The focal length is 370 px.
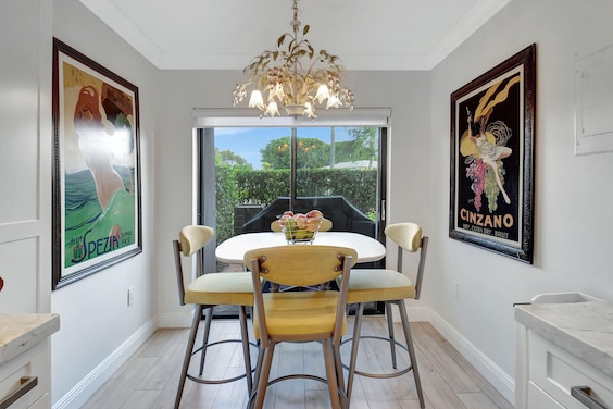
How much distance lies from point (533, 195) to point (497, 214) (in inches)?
13.0

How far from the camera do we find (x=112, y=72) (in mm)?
2465

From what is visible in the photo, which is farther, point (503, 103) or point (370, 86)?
point (370, 86)

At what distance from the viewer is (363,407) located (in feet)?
6.64

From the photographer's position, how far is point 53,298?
1.86m

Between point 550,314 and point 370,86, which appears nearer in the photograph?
point 550,314

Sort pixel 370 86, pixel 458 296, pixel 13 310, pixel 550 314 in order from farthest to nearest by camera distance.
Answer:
pixel 370 86 → pixel 458 296 → pixel 13 310 → pixel 550 314

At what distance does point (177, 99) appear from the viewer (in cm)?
327

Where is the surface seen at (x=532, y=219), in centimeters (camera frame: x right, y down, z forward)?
(118, 8, 192)

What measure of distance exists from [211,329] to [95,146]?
1797 mm

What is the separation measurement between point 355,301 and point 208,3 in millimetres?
2013

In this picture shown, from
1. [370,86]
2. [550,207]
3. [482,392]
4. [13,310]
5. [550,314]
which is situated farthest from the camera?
[370,86]

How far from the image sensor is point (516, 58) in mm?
2064

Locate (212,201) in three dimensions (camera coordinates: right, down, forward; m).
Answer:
(-0.89, -0.02, 3.51)

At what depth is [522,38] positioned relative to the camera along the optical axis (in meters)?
2.05

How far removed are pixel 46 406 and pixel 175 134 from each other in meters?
2.61

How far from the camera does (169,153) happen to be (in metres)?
3.26

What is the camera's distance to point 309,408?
203 centimetres

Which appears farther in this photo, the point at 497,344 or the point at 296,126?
the point at 296,126

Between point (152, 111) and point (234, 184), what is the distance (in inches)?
36.6

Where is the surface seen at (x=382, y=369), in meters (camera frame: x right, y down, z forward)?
(0.51, 1.12, 2.47)

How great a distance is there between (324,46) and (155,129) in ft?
5.20

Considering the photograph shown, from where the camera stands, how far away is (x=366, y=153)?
138 inches
